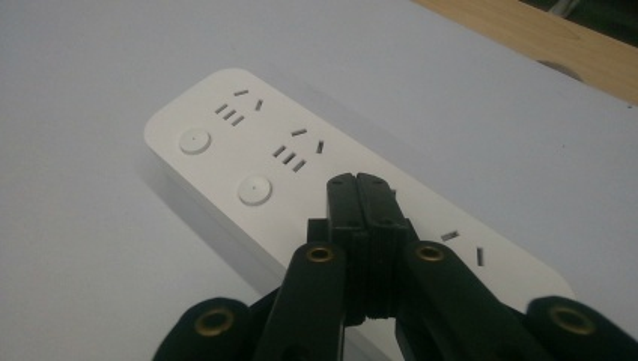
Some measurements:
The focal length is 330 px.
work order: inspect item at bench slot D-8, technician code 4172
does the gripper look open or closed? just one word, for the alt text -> closed
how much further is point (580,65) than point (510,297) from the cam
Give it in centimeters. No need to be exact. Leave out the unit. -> 13
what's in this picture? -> a black robot gripper is over a white power strip with sockets and round buttons, lying on a pale surface.
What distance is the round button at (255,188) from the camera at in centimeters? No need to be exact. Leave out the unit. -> 14
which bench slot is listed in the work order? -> slot D-8
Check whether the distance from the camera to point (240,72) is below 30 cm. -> Yep
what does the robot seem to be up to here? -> it seems to be reaching toward the power strip, maybe to press one of its buttons.
